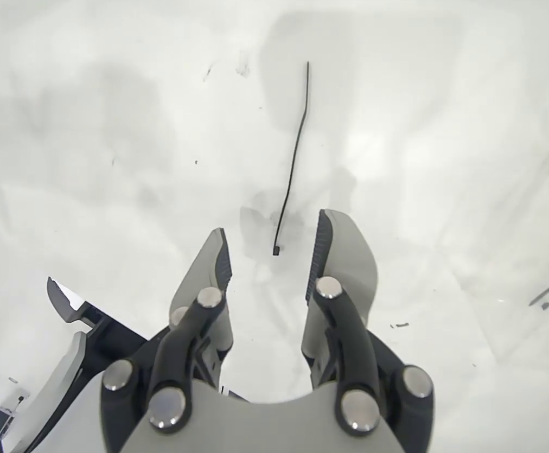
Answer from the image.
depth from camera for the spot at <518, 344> 17.1 cm.
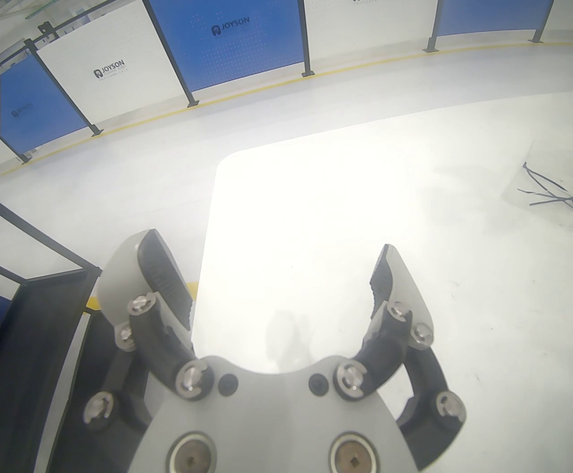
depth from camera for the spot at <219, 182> 42.2 cm.
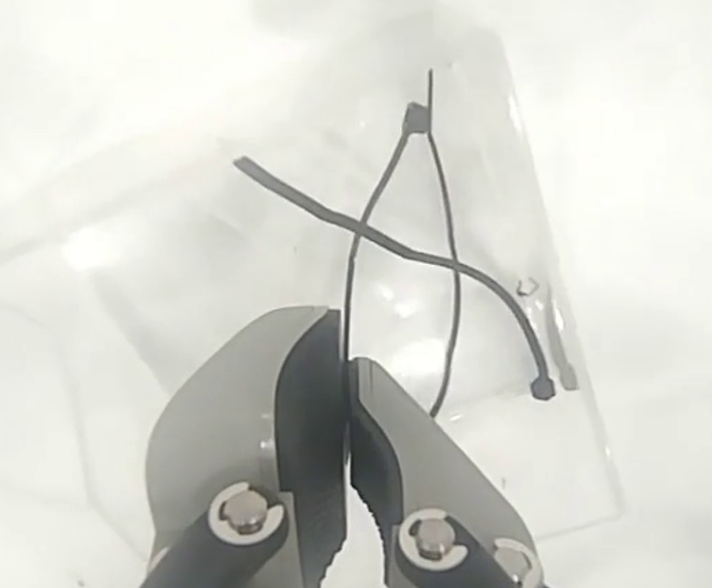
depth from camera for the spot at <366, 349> 15.6 cm.
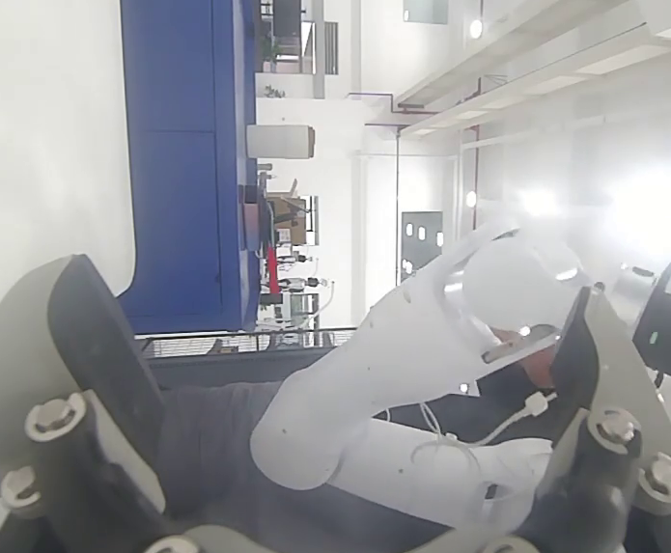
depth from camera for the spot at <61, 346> 8.8 cm.
